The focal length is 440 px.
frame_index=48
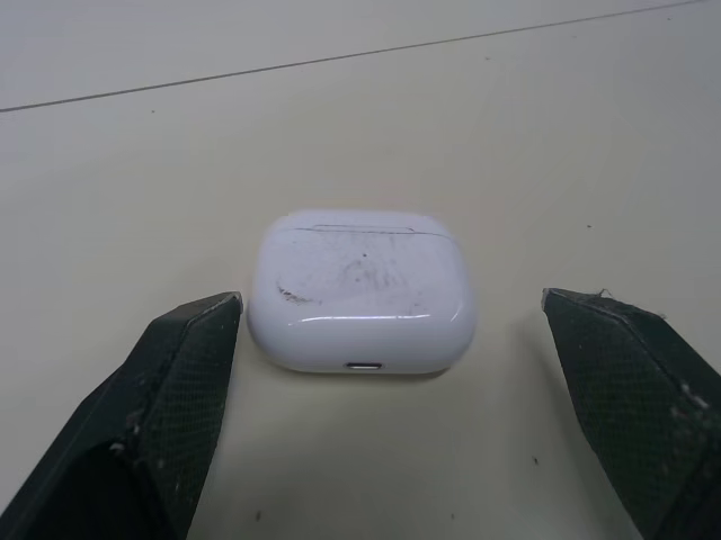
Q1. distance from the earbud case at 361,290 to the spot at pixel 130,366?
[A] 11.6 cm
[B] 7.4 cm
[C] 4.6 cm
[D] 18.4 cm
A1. C

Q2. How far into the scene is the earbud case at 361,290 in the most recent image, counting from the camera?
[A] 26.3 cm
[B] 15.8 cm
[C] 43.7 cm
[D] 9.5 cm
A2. D

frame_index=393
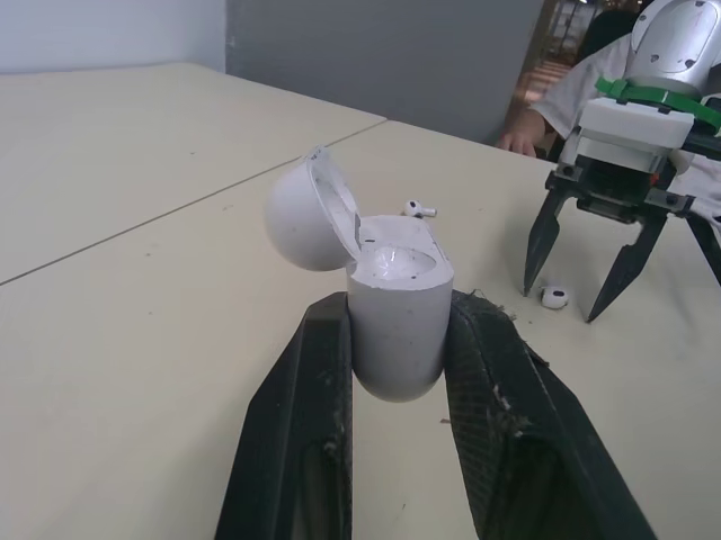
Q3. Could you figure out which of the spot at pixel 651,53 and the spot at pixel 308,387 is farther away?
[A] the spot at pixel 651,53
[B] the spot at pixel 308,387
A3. A

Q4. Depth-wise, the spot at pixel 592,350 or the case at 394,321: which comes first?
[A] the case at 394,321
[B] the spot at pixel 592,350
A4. A

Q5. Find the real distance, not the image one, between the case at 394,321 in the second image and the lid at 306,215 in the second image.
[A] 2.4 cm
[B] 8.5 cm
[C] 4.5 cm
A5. A

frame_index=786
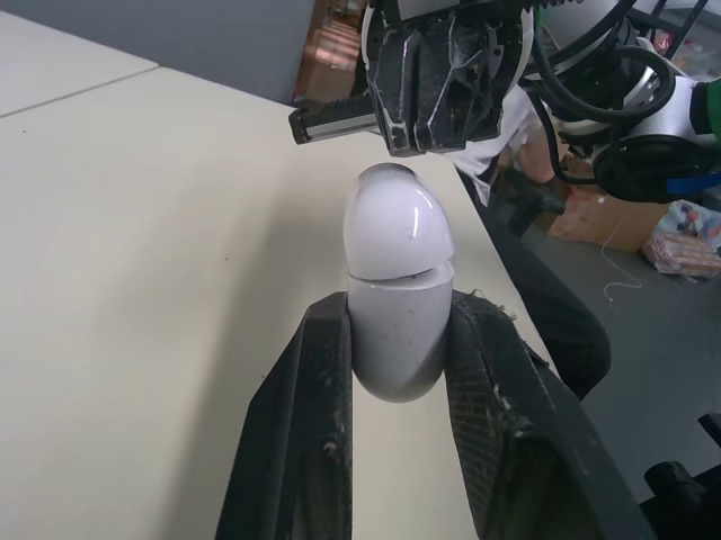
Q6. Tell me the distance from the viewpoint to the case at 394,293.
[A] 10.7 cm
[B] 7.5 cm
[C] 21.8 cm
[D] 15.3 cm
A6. B

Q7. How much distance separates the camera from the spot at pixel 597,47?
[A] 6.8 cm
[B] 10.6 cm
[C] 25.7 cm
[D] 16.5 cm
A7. C

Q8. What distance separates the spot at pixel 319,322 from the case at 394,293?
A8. 1.4 cm

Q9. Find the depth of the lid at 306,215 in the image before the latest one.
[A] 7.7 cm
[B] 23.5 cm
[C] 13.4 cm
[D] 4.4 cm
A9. A

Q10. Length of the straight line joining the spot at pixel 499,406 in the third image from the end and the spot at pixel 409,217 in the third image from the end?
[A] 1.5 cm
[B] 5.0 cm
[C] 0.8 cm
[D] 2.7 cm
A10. B

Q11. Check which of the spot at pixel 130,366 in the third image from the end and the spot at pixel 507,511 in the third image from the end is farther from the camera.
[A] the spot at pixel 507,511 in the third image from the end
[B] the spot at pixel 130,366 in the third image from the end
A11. A

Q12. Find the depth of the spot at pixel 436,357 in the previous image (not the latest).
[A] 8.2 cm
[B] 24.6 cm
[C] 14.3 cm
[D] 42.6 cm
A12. A

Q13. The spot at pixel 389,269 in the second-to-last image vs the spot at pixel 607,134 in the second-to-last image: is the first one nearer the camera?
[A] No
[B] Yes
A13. B

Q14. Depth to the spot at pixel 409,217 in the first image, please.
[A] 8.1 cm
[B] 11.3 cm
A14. B

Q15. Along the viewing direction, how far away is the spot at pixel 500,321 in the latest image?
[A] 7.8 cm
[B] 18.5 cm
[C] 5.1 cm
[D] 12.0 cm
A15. A

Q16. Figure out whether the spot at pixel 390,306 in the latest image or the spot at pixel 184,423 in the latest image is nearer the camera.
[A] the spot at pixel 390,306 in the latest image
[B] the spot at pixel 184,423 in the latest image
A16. A

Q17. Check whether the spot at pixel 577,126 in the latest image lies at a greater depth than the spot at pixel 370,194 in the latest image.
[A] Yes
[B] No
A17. A

